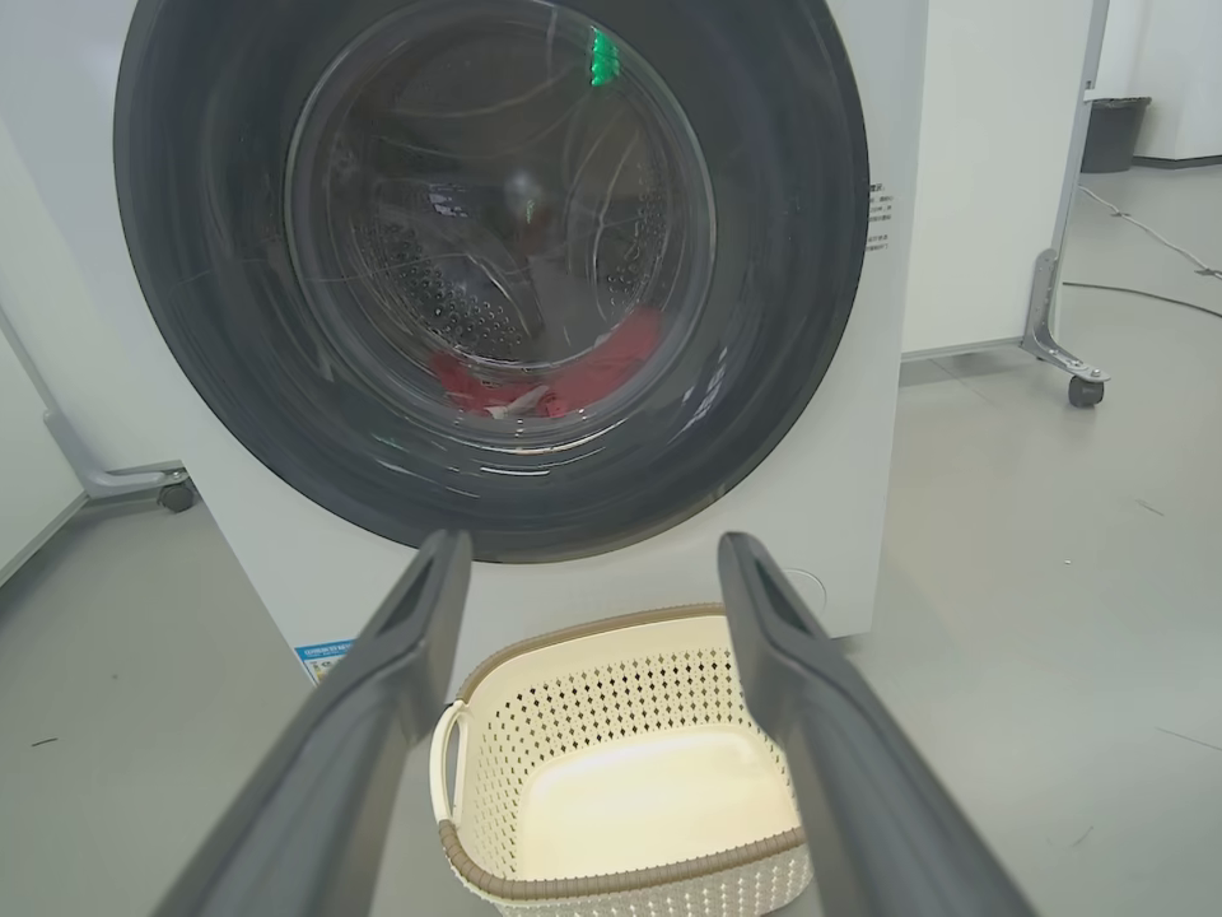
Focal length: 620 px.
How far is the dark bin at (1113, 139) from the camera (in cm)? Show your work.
Physical span ≈ 27.4 cm
Opposite edges: (1108, 173), (1121, 99)
Span in pixels = sqrt((1121 - 1108)^2 + (173 - 99)^2) = 75 px
Depth = focal length * physical span / span in pixels = 620 * 27.4 / 75 = 226.5 cm
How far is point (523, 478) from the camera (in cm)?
49.2
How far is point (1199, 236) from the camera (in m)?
1.708
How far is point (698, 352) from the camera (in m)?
0.475
